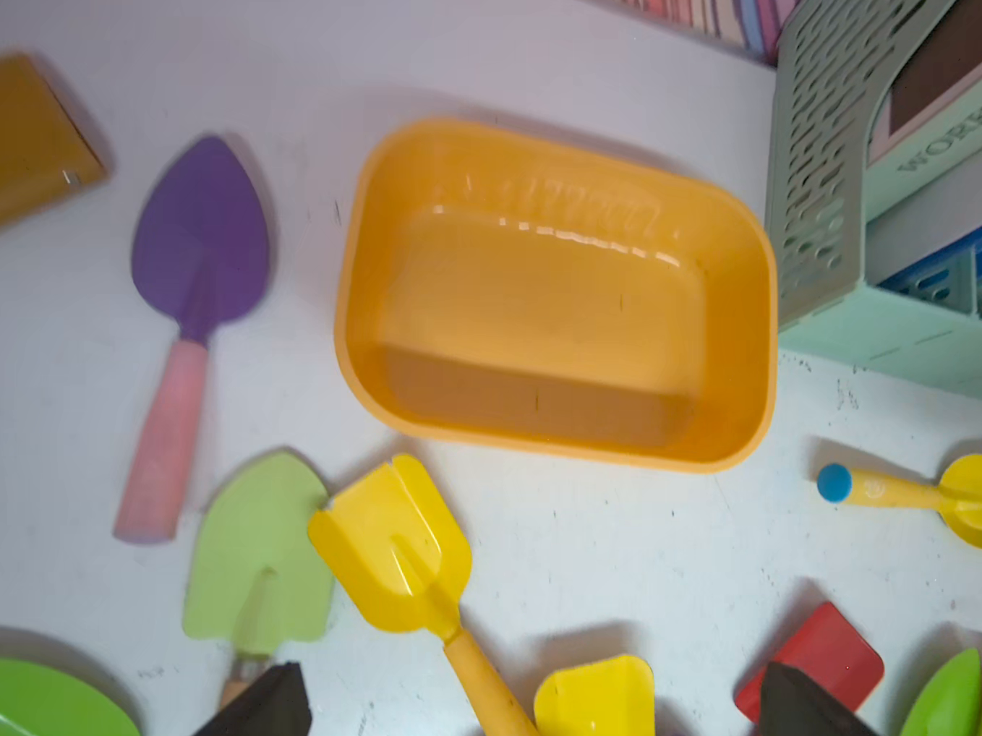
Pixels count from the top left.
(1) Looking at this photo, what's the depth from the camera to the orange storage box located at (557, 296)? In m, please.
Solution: 0.330 m or so.
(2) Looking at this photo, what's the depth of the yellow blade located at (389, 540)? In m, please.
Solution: 0.278 m or so.
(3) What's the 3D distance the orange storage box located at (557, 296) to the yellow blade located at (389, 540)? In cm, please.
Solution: The distance is about 18.2 cm.
